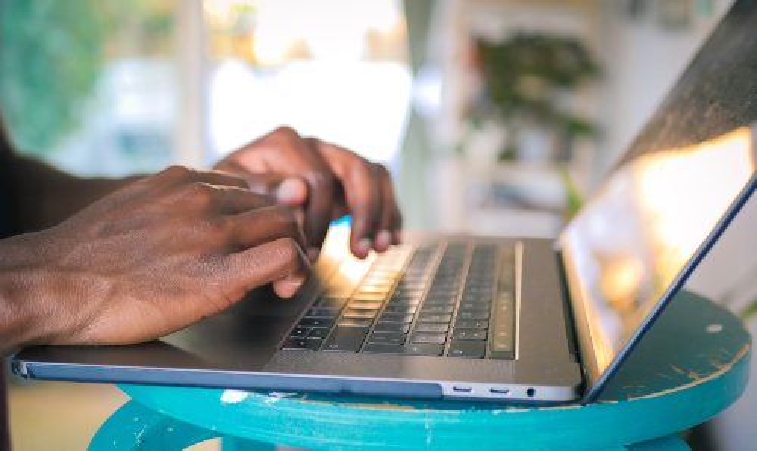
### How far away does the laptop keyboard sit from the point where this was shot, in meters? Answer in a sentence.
The laptop keyboard has a depth from the camera of 0.583 m.

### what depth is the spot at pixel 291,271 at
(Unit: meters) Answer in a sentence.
The estimated depth of the spot at pixel 291,271 from the camera is 0.540 m.

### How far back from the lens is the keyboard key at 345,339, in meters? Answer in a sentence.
Seen from the camera, the keyboard key at 345,339 lies at a depth of 0.523 m.

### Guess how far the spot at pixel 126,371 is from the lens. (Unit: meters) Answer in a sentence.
The spot at pixel 126,371 has a depth from the camera of 0.493 m.

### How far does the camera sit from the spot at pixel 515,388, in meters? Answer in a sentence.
Seen from the camera, the spot at pixel 515,388 lies at a depth of 0.473 m.

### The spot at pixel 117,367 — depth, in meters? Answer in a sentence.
Relative to the camera, the spot at pixel 117,367 sits at a depth of 0.493 m.

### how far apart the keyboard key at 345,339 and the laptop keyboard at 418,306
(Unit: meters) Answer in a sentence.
Between the keyboard key at 345,339 and the laptop keyboard at 418,306, the distance is 0.069 m.

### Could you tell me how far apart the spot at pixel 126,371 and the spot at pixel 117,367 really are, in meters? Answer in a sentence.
The direct distance between the spot at pixel 126,371 and the spot at pixel 117,367 works out to 0.004 m.

